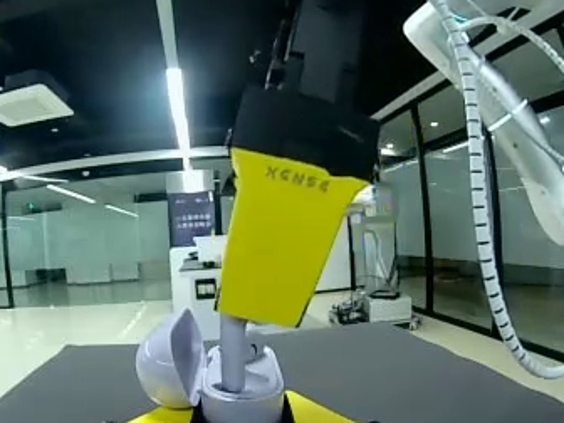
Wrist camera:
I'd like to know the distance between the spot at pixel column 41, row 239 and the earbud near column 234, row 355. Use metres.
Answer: Approximately 5.55m.
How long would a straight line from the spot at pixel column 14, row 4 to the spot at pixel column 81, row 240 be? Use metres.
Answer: Approximately 3.54m.
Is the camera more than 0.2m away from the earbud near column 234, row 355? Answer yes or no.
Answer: No.
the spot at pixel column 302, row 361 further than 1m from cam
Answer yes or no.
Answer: No.
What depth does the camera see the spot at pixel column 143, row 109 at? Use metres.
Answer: Approximately 4.04m.
